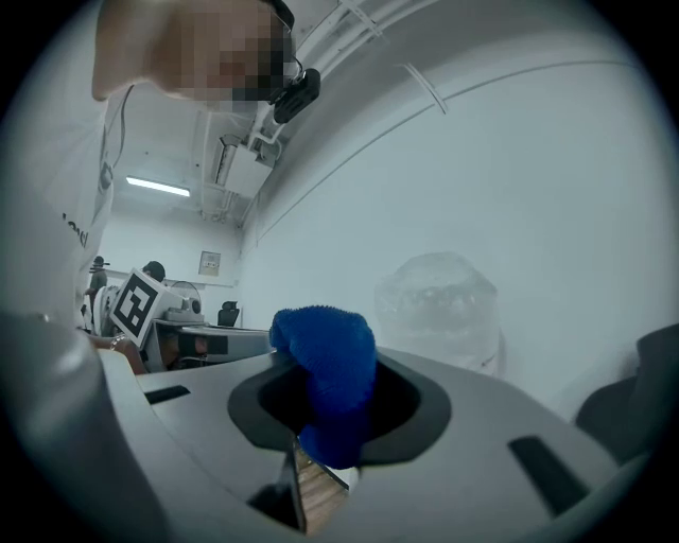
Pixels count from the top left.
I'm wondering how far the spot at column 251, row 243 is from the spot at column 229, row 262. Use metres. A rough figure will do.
1.31 m
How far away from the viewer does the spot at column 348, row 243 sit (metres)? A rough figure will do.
0.77 m
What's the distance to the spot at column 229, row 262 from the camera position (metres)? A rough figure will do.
3.20 m
